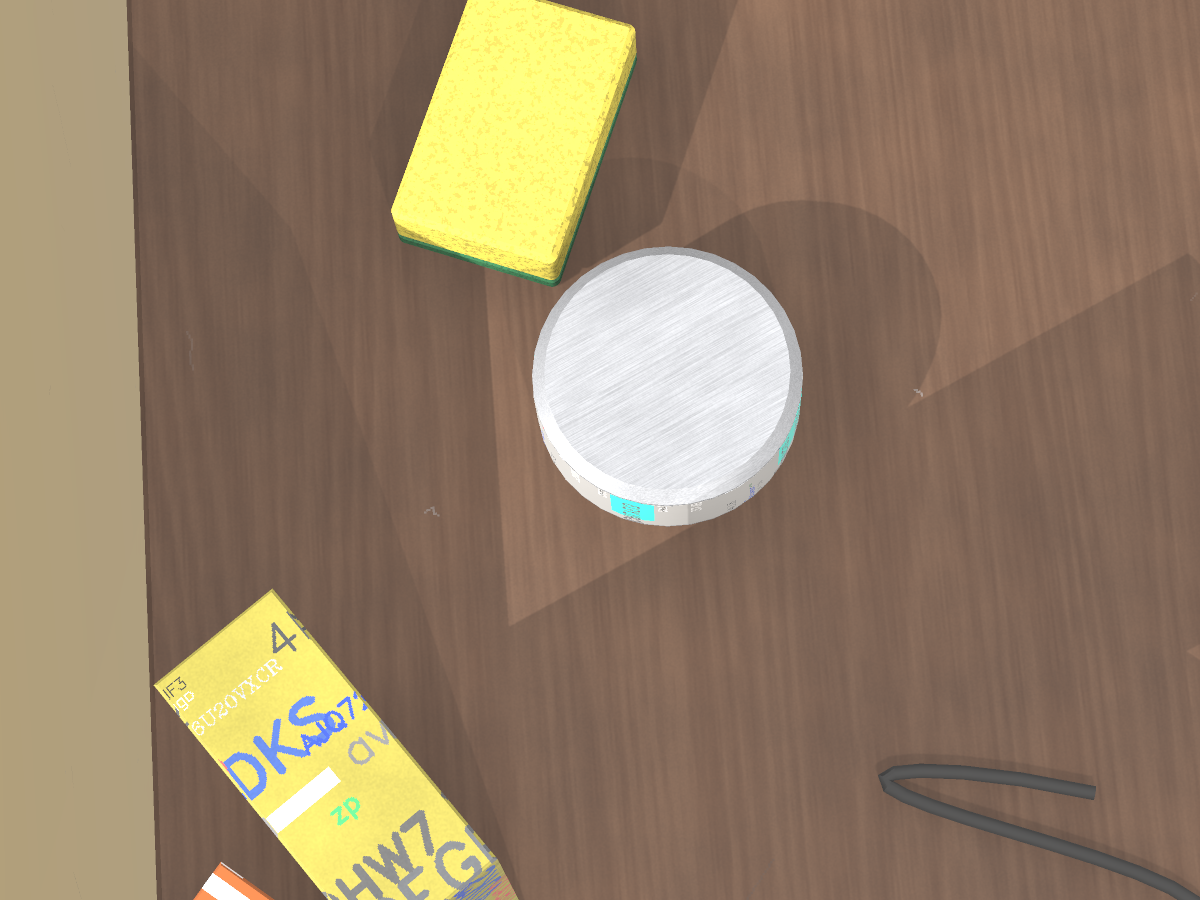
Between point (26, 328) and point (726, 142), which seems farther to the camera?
point (26, 328)

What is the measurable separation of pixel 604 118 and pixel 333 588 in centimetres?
17.5

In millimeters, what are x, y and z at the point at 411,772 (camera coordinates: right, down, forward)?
(-48, 81, 735)

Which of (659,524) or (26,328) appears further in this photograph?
(26,328)

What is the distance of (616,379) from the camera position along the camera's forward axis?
91.1 cm

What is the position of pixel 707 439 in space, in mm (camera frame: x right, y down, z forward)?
(33, -3, 905)

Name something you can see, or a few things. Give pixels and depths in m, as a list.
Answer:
- sponge [515,136]: 0.943 m

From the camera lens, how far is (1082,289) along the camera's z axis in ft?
3.118

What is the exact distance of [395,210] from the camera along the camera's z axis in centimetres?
93.8

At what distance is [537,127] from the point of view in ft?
3.095

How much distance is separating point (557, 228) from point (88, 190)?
592 millimetres

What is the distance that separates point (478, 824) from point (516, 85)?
0.783 feet

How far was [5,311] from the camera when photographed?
125.0 cm

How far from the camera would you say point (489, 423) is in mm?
945

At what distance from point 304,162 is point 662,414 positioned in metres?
0.159

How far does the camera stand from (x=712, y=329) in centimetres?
91.4

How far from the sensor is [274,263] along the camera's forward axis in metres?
0.962
